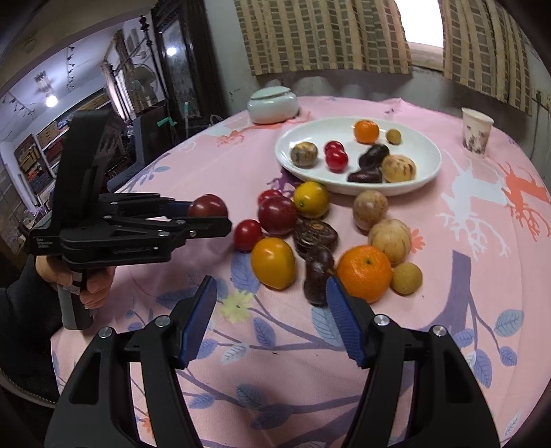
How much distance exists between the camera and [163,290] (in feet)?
0.639

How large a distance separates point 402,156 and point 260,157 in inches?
9.29

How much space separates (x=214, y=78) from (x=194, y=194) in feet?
4.563

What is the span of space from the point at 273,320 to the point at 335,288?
0.074 meters

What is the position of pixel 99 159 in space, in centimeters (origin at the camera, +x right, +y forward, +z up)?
(-12.2, 10.6, 4.6)

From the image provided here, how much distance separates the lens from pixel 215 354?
14.0cm

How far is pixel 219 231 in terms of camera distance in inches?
7.05

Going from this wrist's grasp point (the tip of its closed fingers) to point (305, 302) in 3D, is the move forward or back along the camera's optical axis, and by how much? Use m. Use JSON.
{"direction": "forward", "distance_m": 0.032}

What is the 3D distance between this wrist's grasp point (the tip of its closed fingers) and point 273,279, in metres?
0.035

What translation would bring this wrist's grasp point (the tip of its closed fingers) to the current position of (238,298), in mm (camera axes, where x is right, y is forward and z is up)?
(-32, 47, -28)

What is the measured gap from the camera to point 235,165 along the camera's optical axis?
0.361 m

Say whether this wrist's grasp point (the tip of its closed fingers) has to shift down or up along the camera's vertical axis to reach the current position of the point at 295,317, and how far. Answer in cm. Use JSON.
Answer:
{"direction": "down", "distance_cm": 3.6}

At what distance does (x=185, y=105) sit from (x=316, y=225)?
170.1 centimetres

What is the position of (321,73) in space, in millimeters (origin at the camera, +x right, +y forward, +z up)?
(264, 910, 822)

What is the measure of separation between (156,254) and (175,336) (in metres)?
0.071

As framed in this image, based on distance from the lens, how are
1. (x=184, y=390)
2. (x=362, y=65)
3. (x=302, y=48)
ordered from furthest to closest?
(x=302, y=48) → (x=362, y=65) → (x=184, y=390)

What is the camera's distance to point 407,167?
0.200 meters

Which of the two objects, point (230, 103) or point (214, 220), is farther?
point (230, 103)

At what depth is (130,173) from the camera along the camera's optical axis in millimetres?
1629

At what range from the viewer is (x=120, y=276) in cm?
22.0

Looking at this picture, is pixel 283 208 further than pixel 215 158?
No

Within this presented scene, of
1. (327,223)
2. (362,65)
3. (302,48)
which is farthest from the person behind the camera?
(302,48)

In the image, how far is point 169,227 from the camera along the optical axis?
0.141 meters

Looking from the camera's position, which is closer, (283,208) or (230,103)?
(283,208)

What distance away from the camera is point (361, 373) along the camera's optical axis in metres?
0.110

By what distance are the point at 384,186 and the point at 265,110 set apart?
0.403 metres

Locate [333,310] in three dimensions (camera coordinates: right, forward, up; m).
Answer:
(0.032, 0.103, -0.045)
